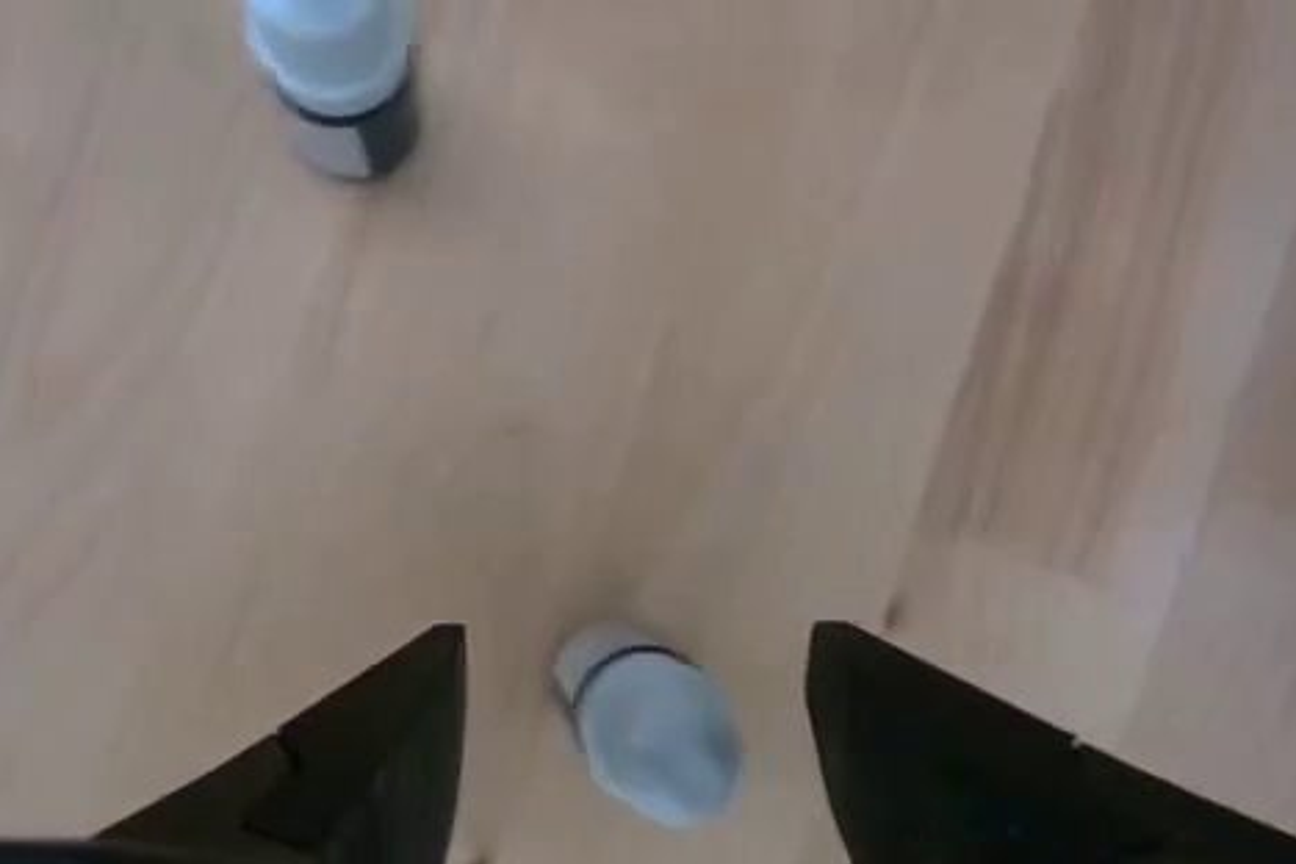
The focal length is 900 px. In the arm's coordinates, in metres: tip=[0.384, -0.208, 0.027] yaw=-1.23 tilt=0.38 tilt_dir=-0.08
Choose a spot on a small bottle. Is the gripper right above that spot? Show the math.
Small bottle: pixel (333, 45)
Where the gripper would land: (565, 631)
Offset right in the image ≈ -0.033 m
Offset up in the image ≈ 0.067 m
Image right, in the arm's axes = (cos(yaw), sin(yaw)) = (cos(-1.23), sin(-1.23)) = (0.334, -0.942)
Image up, in the arm's axes = (-sin(yaw), cos(yaw)) = (0.942, 0.334)
Move = offset right × image right + offset up × image up = -0.033 × (0.334, -0.942) + 0.067 × (0.942, 0.334) = (0.052, 0.053) m
New position = tip + move = (0.384, -0.208) + (0.052, 0.053) = (0.436, -0.155) m
Distance to move = √(0.052² + 0.053²) = 0.074 m
Lined up (within 0.02 m)? 0.074 ≥ 0.02, so no
